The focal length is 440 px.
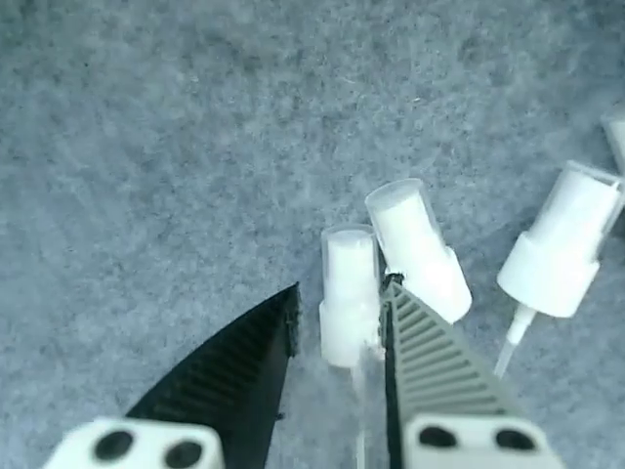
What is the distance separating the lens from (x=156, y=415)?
83 millimetres

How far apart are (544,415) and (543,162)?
0.090 metres

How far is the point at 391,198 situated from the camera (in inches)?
5.32

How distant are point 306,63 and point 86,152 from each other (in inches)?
3.16

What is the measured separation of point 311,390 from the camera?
16.7 centimetres

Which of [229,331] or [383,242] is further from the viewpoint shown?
[383,242]

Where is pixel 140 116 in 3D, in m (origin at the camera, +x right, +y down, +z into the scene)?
(-0.056, -0.038, 0.144)

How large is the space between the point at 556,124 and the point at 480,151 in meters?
0.022

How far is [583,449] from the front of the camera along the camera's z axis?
15.9 cm

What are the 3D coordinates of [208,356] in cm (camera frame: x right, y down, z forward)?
(-2.4, 2.8, 10.3)

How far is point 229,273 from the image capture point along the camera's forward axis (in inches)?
6.17

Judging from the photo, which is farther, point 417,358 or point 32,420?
point 32,420

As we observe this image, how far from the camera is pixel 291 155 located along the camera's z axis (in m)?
0.142

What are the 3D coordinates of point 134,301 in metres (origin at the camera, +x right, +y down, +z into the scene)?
(-0.066, 0.025, 0.165)

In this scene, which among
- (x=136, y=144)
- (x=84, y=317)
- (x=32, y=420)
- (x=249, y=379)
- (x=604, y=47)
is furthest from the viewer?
(x=32, y=420)

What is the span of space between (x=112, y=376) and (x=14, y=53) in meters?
0.122

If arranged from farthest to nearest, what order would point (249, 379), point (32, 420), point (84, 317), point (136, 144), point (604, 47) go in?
point (32, 420) → point (84, 317) → point (136, 144) → point (604, 47) → point (249, 379)

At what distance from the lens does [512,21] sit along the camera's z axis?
0.123m

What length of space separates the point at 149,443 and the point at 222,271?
0.282 ft

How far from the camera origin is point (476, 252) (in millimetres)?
143

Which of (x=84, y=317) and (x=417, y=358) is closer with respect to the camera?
(x=417, y=358)

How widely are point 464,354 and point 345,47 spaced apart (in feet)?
0.298

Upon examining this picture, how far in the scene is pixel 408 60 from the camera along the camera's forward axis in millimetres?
129
